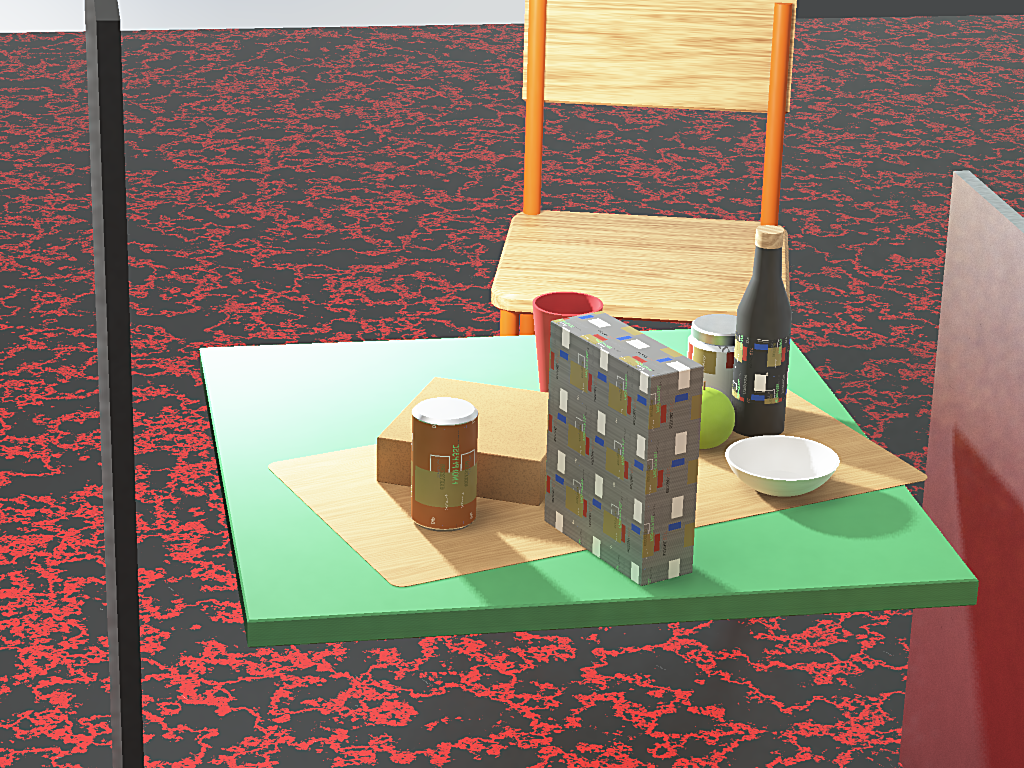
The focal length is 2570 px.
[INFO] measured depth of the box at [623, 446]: 2.46 m
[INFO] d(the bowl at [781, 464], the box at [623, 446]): 0.34 m
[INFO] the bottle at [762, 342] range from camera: 2.78 m
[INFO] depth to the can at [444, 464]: 2.55 m
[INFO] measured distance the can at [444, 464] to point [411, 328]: 2.40 m
